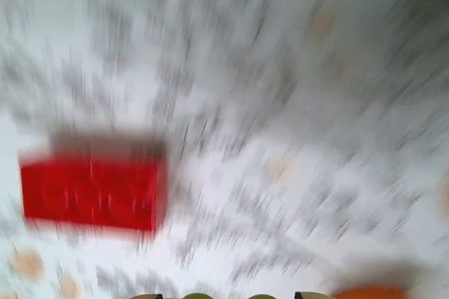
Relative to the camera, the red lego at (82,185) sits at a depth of 16.9 cm.
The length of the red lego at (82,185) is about 6.6 cm.
